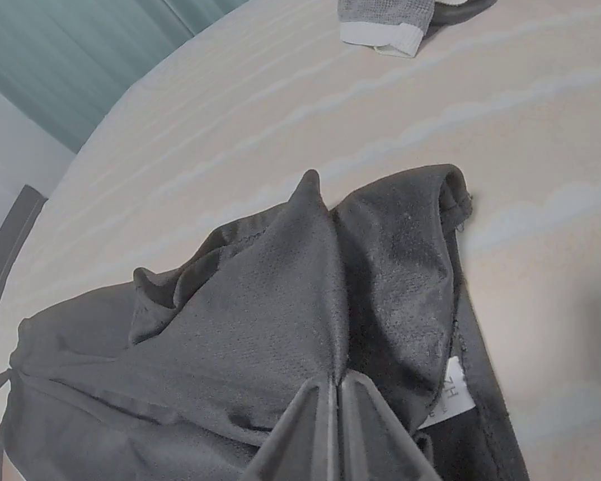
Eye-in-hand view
Prompt: If I'm looking through this camera, how far away is the spot at pixel <177, 97> in m? A rough figure will do. Leave out the unit.
Response: 0.51

Prompt: What's the z-distance of the spot at pixel <169, 86> from the camera in m? A rough figure will do. Leave out the unit.
Response: 0.63

Prompt: Identify whichever of the spot at pixel <483, 421> and the spot at pixel <331, 32> lies farther from the camera.
Response: spot at pixel <331, 32>

Prompt: The spot at pixel <582, 317> is how far from the camera in m? A rough figure will do. Leave out the unit.
Response: 0.07

